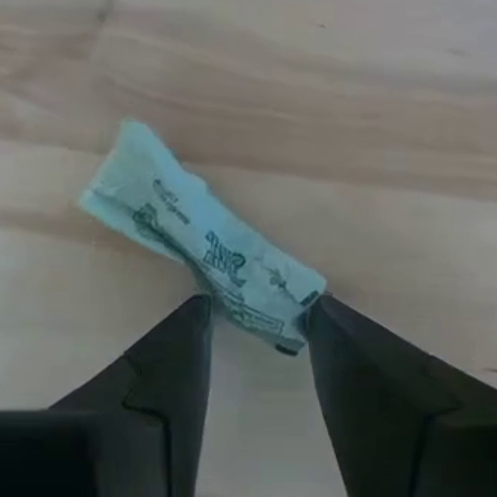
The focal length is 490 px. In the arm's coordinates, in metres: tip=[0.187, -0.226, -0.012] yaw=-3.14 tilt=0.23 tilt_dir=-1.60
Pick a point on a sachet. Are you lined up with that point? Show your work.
Sachet: at (182, 241)
Going straight down, the gripper lands at: (261, 311)
Offset right in the picture ≈ -0.017 m
Offset up in the picture ≈ 0.017 m
Picture right, in the arm's axes = (cos(yaw), sin(yaw)) = (cos(-3.14), sin(-3.14)) = (-1.000, -0.002)
Picture up, in the arm's axes = (-sin(yaw), cos(yaw)) = (0.002, -1.000)
Move = offset right × picture right + offset up × picture up = -0.017 × (-1.000, -0.002) + 0.017 × (0.002, -1.000) = (0.017, -0.017) m
Goal = tip + move = (0.187, -0.226) + (0.017, -0.017) = (0.204, -0.243) m
Length of the move = √(0.017² + (-0.017)²) = 0.024 m
Lined up (within 0.02 m)? 0.024 ≥ 0.02, so no
